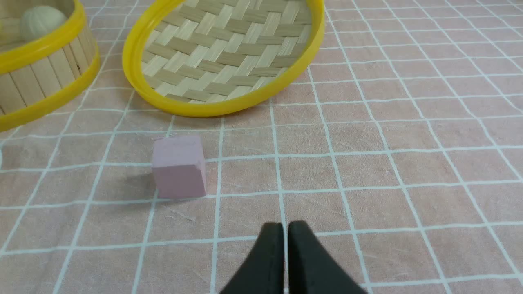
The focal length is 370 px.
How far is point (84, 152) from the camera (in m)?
0.32
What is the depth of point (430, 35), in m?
0.49
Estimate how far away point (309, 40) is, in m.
0.38
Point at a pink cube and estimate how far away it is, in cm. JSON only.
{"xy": [178, 161], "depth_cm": 26.5}
